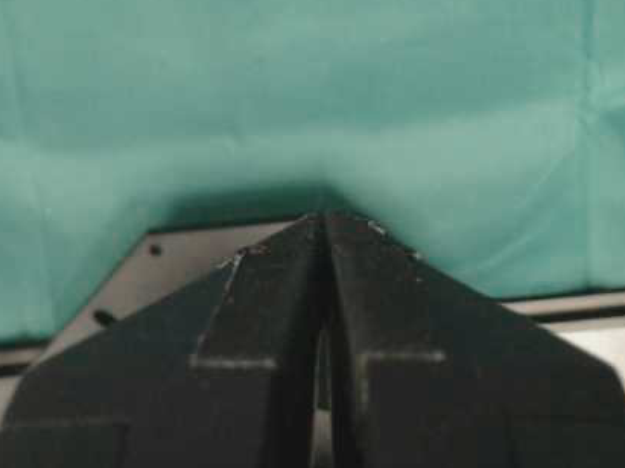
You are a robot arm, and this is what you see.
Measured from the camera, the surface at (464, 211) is 38.9 cm away.
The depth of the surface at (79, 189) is 37.7 cm.
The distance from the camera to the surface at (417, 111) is 37.3 cm.
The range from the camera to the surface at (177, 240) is 37.7 cm.
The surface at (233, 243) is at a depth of 37.9 cm.
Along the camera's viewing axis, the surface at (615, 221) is 39.3 cm out.
